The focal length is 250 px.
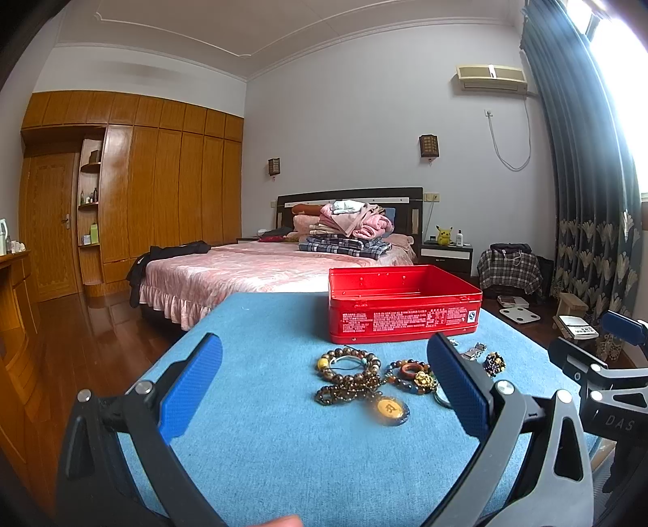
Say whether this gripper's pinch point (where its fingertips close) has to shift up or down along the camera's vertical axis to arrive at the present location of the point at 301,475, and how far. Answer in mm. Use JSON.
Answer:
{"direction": "down", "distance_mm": 117}

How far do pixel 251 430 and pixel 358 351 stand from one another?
17.5 centimetres

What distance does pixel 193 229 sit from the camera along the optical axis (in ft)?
10.331

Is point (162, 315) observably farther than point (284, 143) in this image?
No

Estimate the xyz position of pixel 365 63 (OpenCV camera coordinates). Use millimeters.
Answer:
(510, -2616, 2387)

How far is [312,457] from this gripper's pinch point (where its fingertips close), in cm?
11.6

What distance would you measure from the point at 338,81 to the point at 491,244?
8.950 feet

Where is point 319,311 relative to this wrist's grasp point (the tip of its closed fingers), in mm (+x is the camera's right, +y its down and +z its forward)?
(-12, 53, 354)

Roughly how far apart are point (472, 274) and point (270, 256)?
1937 mm

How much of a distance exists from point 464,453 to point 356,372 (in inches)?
6.32

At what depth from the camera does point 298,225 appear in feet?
6.952

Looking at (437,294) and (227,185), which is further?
(227,185)

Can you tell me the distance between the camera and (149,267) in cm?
141.1

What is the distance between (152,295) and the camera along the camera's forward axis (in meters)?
1.355

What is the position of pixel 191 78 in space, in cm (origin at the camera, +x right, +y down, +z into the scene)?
(-204.3, -285.0, 256.0)

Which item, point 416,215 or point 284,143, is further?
point 284,143

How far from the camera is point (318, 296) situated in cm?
59.1

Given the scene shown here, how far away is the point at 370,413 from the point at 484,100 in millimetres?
2985

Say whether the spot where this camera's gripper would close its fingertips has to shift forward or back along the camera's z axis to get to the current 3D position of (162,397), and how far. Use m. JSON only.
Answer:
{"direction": "back", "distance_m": 0.072}

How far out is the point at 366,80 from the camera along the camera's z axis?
8.015ft

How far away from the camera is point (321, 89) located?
277.7cm

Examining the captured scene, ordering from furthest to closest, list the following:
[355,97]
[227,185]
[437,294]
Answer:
[227,185]
[355,97]
[437,294]

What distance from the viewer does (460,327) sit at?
13.49 inches

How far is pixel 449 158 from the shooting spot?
7.160 ft

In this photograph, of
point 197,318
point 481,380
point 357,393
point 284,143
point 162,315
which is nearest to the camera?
point 481,380

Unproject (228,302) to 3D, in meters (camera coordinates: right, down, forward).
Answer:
(-0.224, 0.081, 0.538)

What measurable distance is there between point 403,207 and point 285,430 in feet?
8.417
